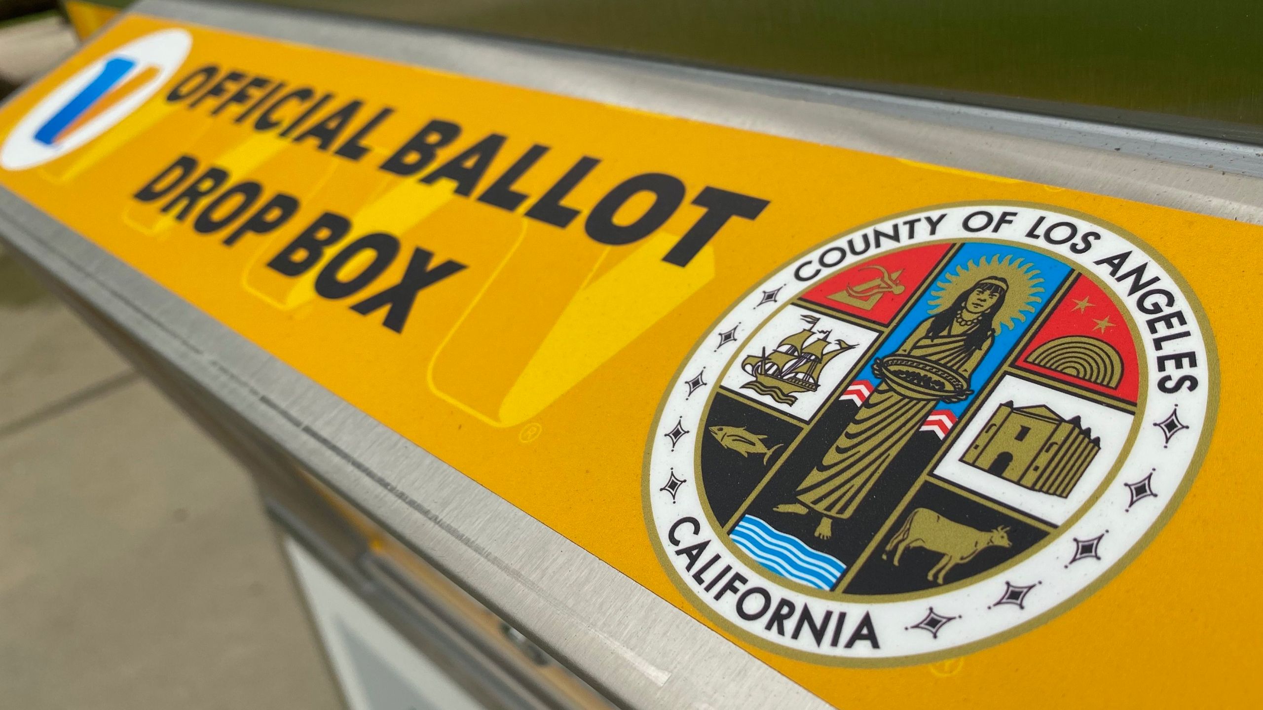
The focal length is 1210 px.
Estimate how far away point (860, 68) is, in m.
0.385
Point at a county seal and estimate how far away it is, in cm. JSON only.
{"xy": [932, 431], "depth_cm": 27.9}
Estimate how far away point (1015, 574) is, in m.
0.251
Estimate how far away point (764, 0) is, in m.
0.402
